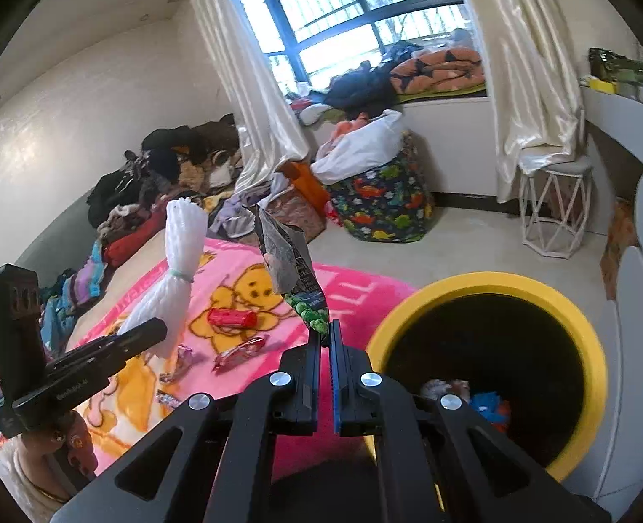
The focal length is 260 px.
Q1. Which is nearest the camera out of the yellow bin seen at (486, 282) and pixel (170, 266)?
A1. pixel (170, 266)

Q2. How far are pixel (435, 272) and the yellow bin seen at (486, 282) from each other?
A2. 824 mm

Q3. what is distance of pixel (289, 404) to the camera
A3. 70 mm

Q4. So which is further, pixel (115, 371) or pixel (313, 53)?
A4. pixel (313, 53)

